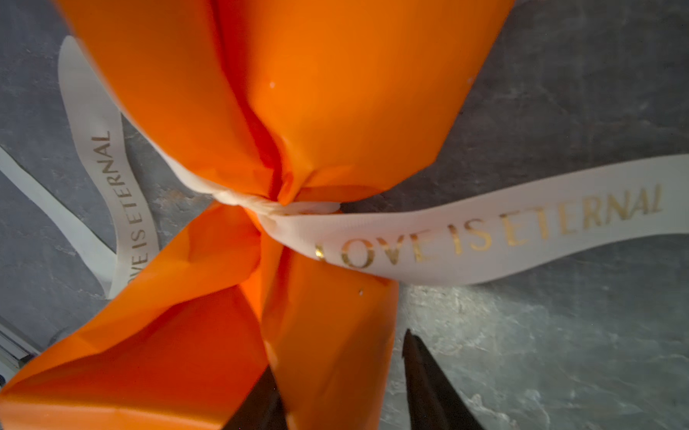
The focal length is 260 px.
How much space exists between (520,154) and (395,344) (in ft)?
0.34

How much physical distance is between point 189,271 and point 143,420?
4.6 centimetres

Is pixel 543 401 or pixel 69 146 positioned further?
pixel 69 146

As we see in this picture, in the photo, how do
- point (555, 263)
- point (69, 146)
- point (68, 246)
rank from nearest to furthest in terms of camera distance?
point (555, 263), point (69, 146), point (68, 246)

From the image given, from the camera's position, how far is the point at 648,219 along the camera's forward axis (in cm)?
8.5

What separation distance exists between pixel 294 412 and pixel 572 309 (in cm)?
11.2

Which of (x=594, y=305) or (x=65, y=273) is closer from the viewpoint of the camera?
(x=594, y=305)

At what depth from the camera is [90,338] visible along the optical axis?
0.09m

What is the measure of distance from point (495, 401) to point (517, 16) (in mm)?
157

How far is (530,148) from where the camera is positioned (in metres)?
0.10

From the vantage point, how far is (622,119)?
84 mm

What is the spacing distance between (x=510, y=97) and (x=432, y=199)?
0.153 ft

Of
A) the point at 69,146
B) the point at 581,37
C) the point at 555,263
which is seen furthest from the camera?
the point at 69,146

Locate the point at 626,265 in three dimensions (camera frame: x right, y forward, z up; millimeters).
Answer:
(105, 94, -17)

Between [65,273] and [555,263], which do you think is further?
[65,273]

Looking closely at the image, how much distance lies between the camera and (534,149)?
0.313ft

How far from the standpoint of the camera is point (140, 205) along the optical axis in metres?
0.19

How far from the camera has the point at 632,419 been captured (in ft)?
0.35

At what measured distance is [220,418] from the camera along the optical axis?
89mm

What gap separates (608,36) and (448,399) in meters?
0.12

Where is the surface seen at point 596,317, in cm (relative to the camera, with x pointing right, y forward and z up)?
(10.1, 10.2, -3.8)

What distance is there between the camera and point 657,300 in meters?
0.09

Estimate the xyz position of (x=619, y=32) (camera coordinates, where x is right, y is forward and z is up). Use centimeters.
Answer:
(8.9, 7.9, 5.6)
